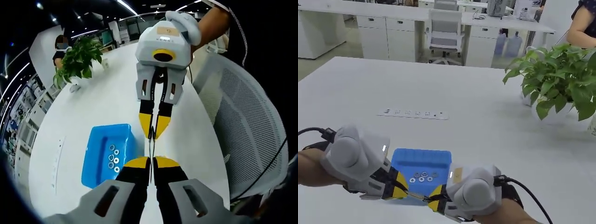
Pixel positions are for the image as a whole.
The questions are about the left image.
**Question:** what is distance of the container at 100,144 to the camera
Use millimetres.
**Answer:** 253 millimetres

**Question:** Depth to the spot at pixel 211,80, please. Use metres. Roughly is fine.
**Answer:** 0.30 metres

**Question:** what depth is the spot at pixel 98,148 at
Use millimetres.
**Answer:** 238 millimetres

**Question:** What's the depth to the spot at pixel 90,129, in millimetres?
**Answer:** 311 millimetres

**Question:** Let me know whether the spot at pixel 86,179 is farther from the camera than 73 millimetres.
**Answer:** yes

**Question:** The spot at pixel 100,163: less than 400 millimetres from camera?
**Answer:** yes

